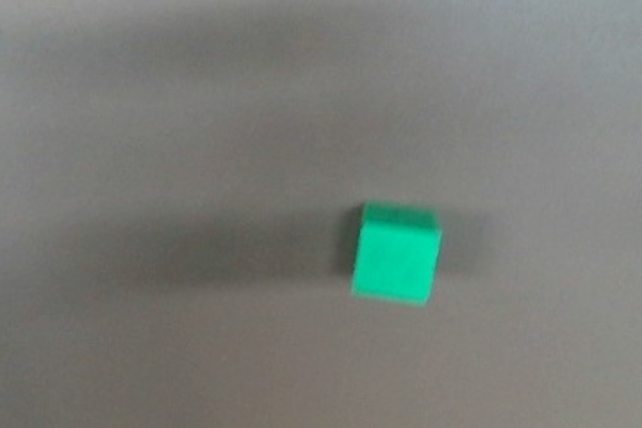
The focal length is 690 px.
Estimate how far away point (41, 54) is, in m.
0.341
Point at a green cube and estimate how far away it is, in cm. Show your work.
Position in the image: (400, 236)
Edge pixels: (391, 298), (405, 206)
Apparent size = √((405 - 391)² + (298 - 206)²) = 93 px
Real size ≈ 4.6 cm
Distance = focal length · real size / apparent size = 690 · 4.6 / 93 = 34.1 cm
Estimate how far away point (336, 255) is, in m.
0.358
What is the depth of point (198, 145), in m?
0.347
